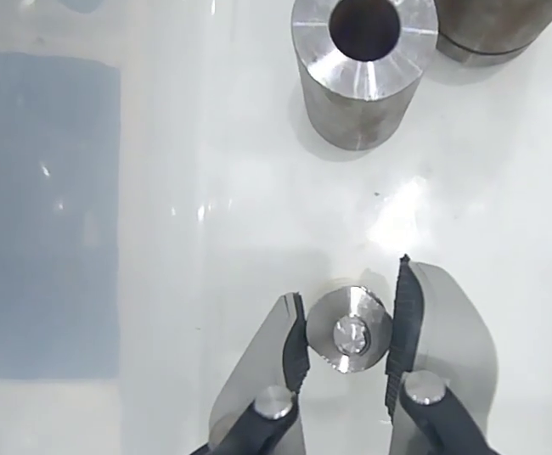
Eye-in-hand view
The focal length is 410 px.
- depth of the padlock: Padlock not visible
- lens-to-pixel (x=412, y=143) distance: 16 cm
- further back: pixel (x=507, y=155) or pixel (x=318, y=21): Pixel (x=507, y=155)
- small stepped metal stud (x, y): (x=348, y=341)
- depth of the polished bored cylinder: 11 cm
